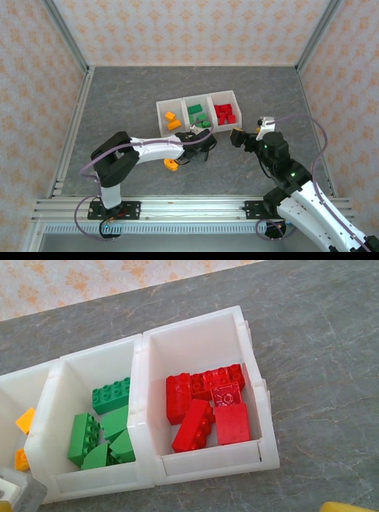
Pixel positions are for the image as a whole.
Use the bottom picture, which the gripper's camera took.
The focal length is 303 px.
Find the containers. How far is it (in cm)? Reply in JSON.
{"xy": [212, 460], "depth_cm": 28.0}
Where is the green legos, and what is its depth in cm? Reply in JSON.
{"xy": [115, 420], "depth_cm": 35.8}
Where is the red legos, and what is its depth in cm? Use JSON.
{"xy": [208, 409], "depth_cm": 32.7}
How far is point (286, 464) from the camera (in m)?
0.295
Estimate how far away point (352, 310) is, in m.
0.388
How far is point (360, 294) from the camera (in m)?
0.400
